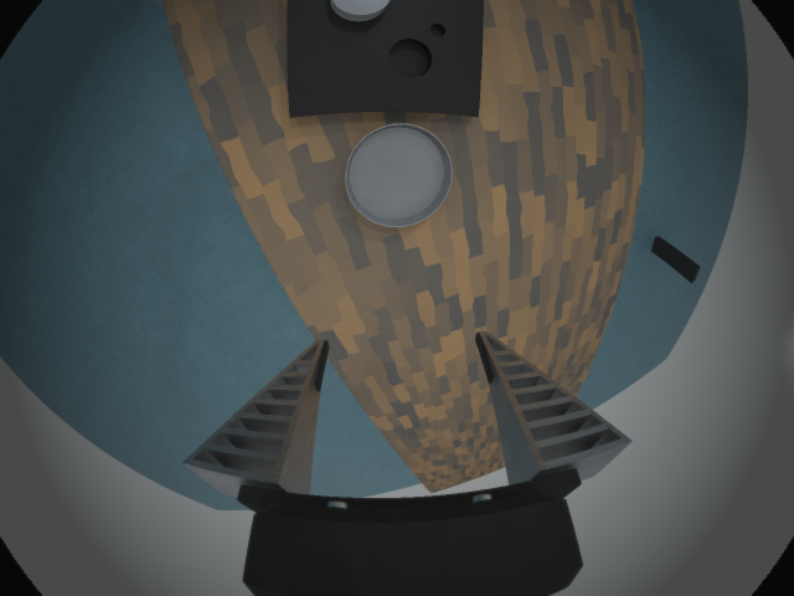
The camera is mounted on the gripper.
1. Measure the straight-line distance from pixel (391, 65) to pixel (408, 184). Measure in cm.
12.0
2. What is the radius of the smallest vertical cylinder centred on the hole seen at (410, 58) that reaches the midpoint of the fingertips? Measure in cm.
14.9
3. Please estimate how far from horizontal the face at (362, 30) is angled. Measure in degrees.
0
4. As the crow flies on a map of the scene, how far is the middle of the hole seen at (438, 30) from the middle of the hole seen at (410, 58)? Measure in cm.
3.9
